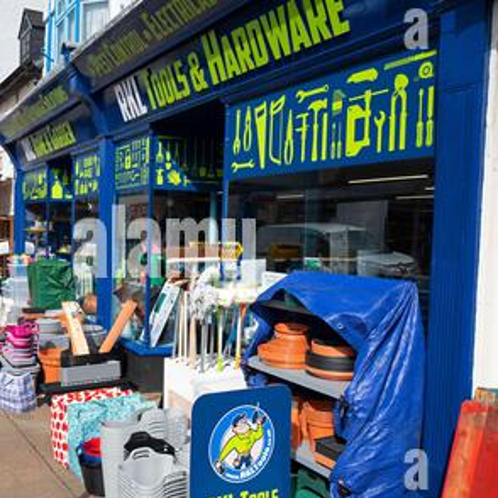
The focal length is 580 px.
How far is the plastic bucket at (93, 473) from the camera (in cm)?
419.9
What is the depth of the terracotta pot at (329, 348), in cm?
371.5
